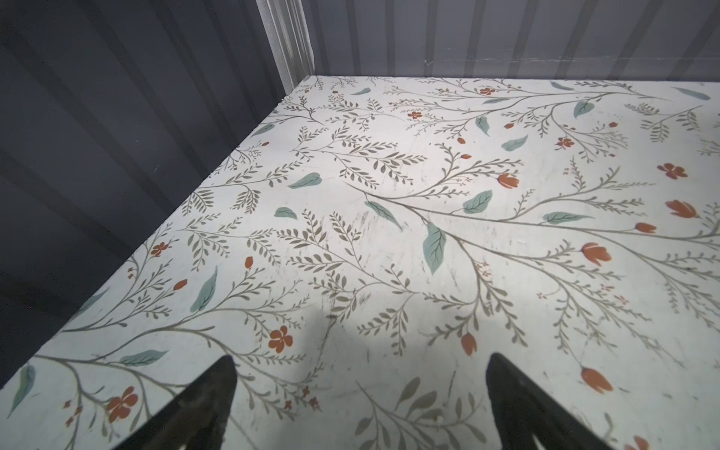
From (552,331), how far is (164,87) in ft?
1.229

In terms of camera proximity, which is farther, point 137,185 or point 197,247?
point 137,185

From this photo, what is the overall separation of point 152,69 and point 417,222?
289 millimetres

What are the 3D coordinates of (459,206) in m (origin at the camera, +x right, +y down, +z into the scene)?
(0.078, -0.013, 0.195)

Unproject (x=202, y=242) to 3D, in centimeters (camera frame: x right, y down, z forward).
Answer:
(-12.8, 1.3, 20.6)

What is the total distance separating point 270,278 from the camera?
0.582ft

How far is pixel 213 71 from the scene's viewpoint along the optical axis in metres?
0.303

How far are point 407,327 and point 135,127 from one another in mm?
295

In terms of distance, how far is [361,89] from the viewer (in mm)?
338

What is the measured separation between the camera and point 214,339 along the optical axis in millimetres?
156

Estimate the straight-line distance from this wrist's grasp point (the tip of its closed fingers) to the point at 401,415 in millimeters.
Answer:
48

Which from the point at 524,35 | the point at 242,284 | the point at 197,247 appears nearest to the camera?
the point at 242,284

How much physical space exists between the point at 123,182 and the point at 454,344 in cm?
30.6

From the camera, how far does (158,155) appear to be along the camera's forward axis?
0.851 feet

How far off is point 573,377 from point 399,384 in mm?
84

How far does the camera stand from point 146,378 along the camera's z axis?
0.146 metres

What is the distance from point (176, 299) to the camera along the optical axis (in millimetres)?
176

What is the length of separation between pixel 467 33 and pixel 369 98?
0.154 m

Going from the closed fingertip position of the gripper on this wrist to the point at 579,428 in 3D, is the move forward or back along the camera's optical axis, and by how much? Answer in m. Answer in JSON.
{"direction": "back", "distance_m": 0.033}

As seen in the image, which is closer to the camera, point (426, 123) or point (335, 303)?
point (335, 303)

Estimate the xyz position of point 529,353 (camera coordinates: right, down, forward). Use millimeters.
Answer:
(88, 62, 130)

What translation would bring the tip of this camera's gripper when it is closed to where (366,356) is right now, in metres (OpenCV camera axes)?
(0.003, 0.018, 0.044)

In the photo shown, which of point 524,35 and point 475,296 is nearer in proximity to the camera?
point 475,296

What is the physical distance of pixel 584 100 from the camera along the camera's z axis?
0.259 m

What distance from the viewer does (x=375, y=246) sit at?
0.598ft

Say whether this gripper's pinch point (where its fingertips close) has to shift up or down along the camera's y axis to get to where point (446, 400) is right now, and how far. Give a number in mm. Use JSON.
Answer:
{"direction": "down", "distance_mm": 30}

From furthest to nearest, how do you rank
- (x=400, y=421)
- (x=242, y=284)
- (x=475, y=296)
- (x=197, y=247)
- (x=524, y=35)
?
(x=524, y=35) → (x=197, y=247) → (x=242, y=284) → (x=475, y=296) → (x=400, y=421)
